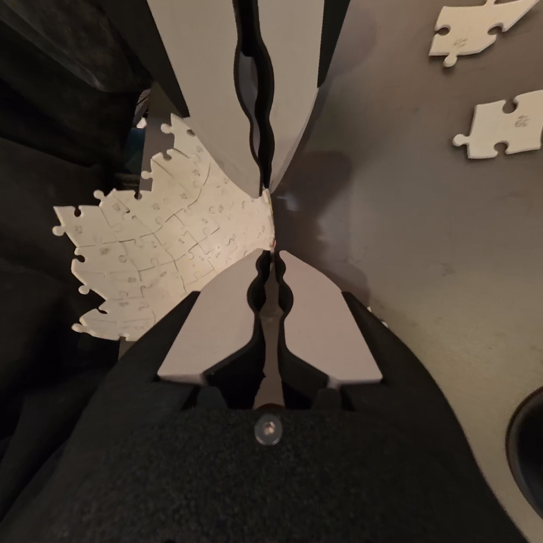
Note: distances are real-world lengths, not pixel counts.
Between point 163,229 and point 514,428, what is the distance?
0.240m

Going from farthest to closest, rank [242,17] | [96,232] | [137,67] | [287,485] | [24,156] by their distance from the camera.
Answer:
[24,156] > [137,67] > [96,232] > [242,17] > [287,485]

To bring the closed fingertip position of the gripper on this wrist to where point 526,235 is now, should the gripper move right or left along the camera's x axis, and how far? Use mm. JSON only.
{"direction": "right", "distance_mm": 127}

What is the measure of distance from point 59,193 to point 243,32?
26.7 centimetres

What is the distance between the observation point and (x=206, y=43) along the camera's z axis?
0.258 feet

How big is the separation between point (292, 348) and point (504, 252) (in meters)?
0.126

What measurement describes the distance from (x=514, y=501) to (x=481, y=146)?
183 mm

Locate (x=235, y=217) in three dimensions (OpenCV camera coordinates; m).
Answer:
(-0.026, -0.039, 0.163)

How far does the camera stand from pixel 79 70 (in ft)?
0.694

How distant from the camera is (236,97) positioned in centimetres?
9.2

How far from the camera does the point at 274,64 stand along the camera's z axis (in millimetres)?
90

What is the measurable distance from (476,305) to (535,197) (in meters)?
0.059

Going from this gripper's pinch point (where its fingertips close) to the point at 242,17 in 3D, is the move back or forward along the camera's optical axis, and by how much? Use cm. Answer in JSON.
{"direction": "back", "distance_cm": 5.6}

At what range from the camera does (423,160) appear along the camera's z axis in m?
0.132

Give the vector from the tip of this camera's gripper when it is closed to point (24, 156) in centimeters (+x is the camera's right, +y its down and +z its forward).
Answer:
(-24.8, -10.6, 8.7)

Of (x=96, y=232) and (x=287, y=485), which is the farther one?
(x=96, y=232)

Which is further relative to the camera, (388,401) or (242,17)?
(242,17)

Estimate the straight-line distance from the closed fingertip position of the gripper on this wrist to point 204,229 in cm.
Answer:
6.4

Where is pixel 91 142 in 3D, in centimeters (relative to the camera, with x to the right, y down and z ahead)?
(-20.7, -14.9, 26.2)

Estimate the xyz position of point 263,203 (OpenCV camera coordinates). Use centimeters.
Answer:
(-0.5, -4.2, 14.0)

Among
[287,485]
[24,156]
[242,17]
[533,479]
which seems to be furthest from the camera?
[24,156]

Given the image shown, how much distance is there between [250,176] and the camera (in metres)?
0.119

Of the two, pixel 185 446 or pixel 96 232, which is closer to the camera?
pixel 185 446

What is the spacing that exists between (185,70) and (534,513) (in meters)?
0.252

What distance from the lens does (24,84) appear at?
21.4 cm

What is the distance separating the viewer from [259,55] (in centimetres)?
9.2

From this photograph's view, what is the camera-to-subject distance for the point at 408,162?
0.135m
